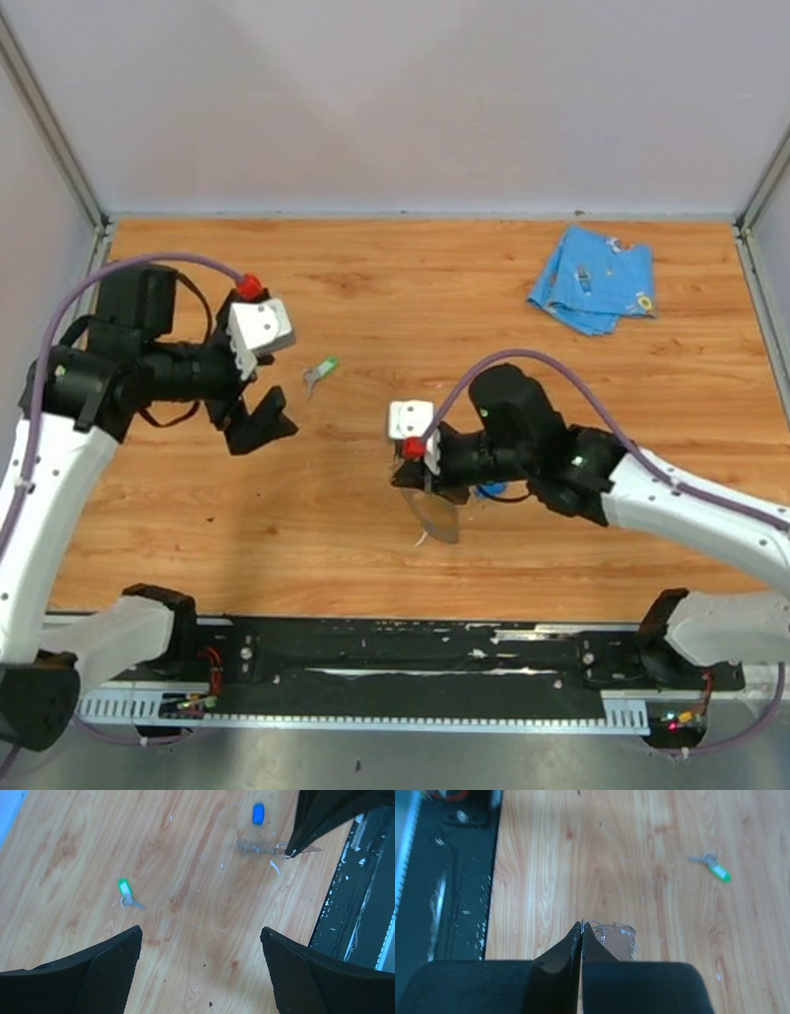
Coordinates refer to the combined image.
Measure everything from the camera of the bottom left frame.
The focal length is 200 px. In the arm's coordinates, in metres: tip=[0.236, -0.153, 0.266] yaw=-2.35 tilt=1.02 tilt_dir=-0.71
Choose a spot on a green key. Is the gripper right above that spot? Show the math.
Green key: at (125, 890)
Where the gripper would land: (216, 931)
Gap right in the picture: about -0.190 m
Gap up in the picture: about 0.082 m
Picture right, in the arm's axes = (cos(yaw), sin(yaw)) = (cos(-2.35), sin(-2.35)) = (-0.703, -0.711)
Picture up, in the arm's axes = (-sin(yaw), cos(yaw)) = (0.711, -0.703)
Move = gap right * picture right + gap up * picture up = -0.190 * (-0.703, -0.711) + 0.082 * (0.711, -0.703) = (0.192, 0.077) m
New position = tip + move = (0.236, -0.153) + (0.192, 0.077) = (0.428, -0.076) m
Length of the move = sqrt(0.192^2 + 0.077^2) = 0.207 m
Lined up (within 0.02 m)? 0.207 >= 0.02, so no
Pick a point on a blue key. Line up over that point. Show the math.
Blue key: at (258, 813)
Where the gripper would land: (216, 931)
Gap right in the picture: about 0.085 m
Gap up in the picture: about 0.240 m
Picture right, in the arm's axes = (cos(yaw), sin(yaw)) = (cos(-2.35), sin(-2.35)) = (-0.703, -0.711)
Picture up, in the arm's axes = (-sin(yaw), cos(yaw)) = (0.711, -0.703)
Move = gap right * picture right + gap up * picture up = 0.085 * (-0.703, -0.711) + 0.240 * (0.711, -0.703) = (0.111, -0.229) m
New position = tip + move = (0.236, -0.153) + (0.111, -0.229) = (0.347, -0.382) m
Length of the move = sqrt(0.111^2 + (-0.229)^2) = 0.254 m
Lined up to begin with (within 0.02 m)? 0.254 >= 0.02, so no
